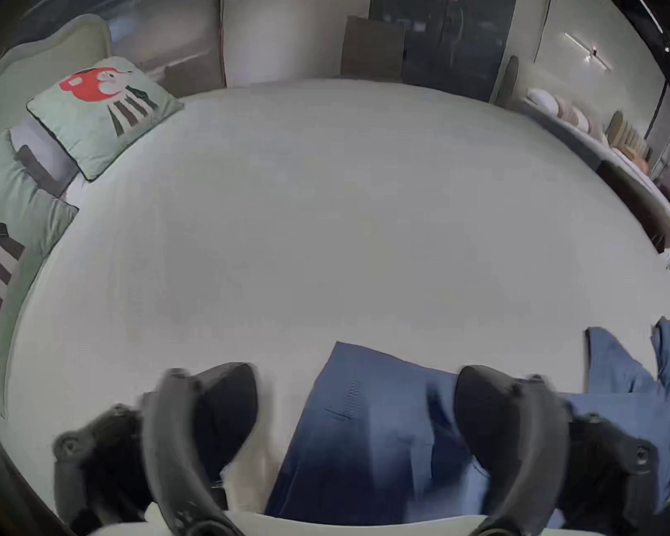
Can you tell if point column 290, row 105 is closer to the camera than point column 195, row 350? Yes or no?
no
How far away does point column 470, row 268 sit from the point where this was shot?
approx. 19.0 centimetres
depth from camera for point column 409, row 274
approx. 18.7 centimetres
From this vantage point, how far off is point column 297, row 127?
approx. 37.4 centimetres
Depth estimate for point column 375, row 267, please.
approx. 19.2 centimetres
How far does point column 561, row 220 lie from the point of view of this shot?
approx. 24.0 centimetres
